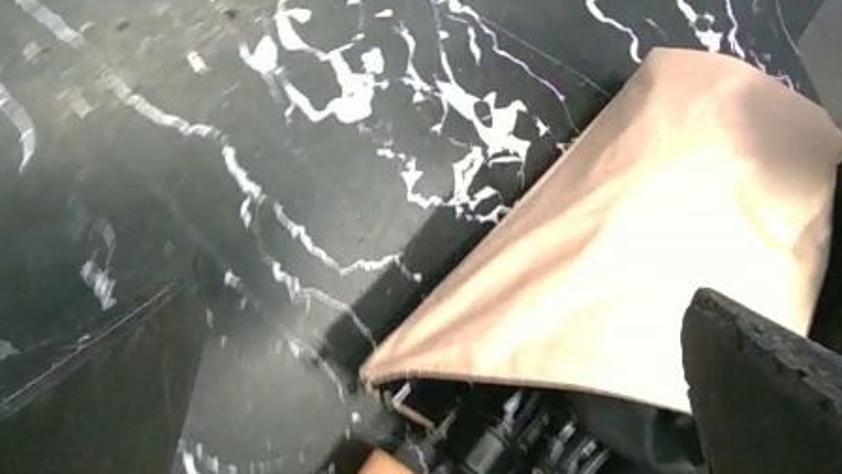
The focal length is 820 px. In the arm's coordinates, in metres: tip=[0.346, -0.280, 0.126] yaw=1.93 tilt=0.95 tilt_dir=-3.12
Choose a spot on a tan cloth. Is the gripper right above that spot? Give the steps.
Tan cloth: at (681, 205)
Spot straight below the gripper: (290, 252)
Error right in the image ≈ 0.092 m
Error up in the image ≈ 0.016 m
Image right, in the arm's axes = (cos(yaw), sin(yaw)) = (cos(1.93), sin(1.93)) = (-0.352, 0.936)
Image up, in the arm's axes = (-sin(yaw), cos(yaw)) = (-0.936, -0.352)
Move = error right · image right + error up · image up = 0.092 · (-0.352, 0.936) + 0.016 · (-0.936, -0.352) = (-0.047, 0.080) m
Target = tip + move = (0.346, -0.280) + (-0.047, 0.080) = (0.299, -0.200) m
Distance to move = √((-0.047)² + 0.080²) = 0.093 m
Lined up (within 0.02 m)? 0.093 ≥ 0.02, so no
